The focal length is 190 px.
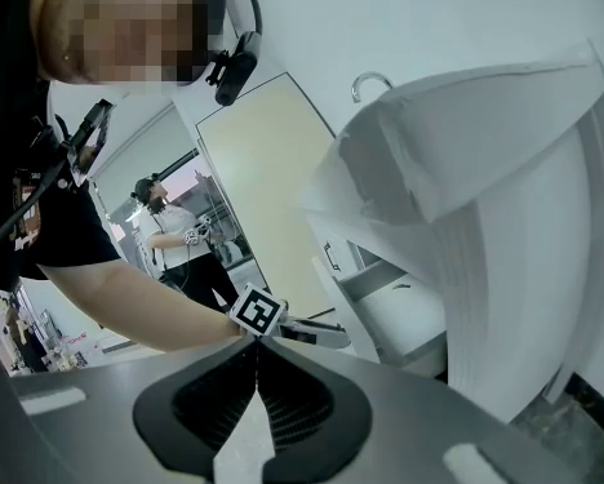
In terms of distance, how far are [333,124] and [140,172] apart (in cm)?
233.6

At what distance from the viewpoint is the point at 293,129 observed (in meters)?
1.290

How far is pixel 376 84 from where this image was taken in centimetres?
62.6

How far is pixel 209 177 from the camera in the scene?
2.002m

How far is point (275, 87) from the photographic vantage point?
128.7 centimetres

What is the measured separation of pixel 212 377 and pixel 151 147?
278.4cm

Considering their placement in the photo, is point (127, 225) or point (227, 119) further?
point (127, 225)

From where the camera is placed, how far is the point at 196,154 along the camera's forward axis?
191.1 cm

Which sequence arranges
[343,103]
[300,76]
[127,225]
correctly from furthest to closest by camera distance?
[127,225] → [300,76] → [343,103]

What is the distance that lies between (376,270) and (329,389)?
1.160 feet

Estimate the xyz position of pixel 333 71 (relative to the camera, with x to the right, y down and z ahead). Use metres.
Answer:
(0.195, -0.844, 0.802)

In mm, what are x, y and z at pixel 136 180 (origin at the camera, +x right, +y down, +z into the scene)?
(-2081, -816, 1859)

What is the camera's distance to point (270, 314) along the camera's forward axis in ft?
0.836

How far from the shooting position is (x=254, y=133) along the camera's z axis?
51.27 inches

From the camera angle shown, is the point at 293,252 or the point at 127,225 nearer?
the point at 293,252

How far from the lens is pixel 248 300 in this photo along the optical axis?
0.853 ft

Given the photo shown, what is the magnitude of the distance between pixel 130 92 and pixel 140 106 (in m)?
0.251

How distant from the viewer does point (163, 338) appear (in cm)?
21.2

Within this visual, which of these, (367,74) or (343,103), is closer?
(367,74)

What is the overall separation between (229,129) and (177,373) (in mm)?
1637

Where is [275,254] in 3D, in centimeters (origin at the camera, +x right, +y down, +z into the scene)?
(-17.9, 8.9, 132.1)

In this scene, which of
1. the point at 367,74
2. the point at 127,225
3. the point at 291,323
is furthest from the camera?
the point at 127,225

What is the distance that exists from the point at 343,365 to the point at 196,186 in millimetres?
2402
